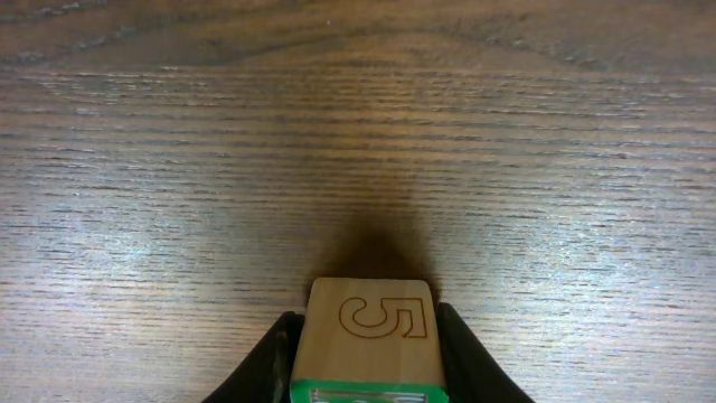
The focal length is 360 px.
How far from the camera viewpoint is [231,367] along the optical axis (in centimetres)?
11.3

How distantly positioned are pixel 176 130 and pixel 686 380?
0.516 ft

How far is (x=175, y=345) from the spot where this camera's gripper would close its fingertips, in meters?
0.057

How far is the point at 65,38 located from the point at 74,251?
54 mm

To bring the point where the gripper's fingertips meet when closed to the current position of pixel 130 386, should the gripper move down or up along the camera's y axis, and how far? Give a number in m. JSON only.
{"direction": "down", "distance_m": 0.028}

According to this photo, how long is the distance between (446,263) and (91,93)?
8.9cm

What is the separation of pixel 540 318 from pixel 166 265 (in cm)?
10.2

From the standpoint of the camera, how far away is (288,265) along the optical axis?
0.094 meters

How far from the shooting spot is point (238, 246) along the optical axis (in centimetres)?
9.2

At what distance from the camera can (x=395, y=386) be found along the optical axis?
0.068 meters

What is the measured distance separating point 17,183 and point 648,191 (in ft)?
0.483

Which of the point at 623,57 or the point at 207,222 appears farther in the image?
the point at 207,222

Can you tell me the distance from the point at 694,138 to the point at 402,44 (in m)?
0.064

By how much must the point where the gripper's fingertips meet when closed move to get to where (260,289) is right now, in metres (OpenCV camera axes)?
(-0.026, -0.010, 0.003)

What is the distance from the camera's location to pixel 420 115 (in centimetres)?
7.6

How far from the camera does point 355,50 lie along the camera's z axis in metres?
0.070

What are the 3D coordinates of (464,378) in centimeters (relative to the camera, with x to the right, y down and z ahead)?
(1.9, 3.1, 6.3)

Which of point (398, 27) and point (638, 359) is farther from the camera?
point (638, 359)

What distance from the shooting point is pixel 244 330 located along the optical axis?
0.105 m

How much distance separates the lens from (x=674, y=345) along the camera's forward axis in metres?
0.102

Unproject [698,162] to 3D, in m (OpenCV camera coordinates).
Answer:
(0.074, -0.008, 0.078)

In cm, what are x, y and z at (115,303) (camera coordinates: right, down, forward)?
(-6.9, 2.9, 10.3)

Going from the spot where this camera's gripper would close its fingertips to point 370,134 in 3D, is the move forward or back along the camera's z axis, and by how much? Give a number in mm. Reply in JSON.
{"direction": "back", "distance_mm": 17}

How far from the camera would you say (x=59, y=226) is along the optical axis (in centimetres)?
9.1

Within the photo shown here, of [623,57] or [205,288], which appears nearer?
[623,57]
